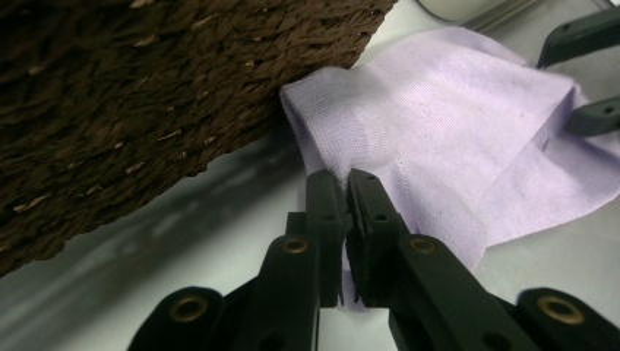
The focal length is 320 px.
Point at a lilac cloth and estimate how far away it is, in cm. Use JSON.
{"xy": [442, 117], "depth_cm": 14.0}
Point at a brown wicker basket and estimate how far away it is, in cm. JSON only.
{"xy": [142, 79], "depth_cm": 6.6}
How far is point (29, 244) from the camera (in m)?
0.088
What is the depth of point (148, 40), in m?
0.055
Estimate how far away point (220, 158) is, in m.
0.133
